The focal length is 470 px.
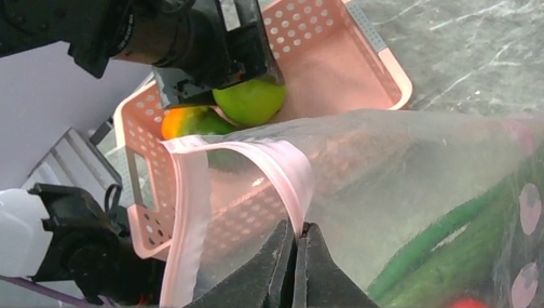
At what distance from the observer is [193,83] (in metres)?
0.455

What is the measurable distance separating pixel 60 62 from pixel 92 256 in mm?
353

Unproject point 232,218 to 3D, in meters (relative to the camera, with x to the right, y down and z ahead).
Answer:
(-0.016, 0.027, 0.192)

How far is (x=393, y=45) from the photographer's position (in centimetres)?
52.3

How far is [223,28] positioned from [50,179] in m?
0.409

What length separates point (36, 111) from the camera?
69.2cm

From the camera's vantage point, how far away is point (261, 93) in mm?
510

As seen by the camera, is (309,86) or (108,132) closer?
(309,86)

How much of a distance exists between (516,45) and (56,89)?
1.957ft

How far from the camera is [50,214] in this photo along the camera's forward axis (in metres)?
0.421

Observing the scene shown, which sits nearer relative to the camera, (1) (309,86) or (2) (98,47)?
(2) (98,47)

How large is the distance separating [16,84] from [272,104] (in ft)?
1.203

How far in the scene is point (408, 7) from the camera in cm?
53.8

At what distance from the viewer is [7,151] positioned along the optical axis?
69.5cm

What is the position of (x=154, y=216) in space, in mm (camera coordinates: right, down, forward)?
(-119, 65, 494)

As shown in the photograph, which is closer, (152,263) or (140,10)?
(140,10)

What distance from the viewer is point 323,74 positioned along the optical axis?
1.798 ft
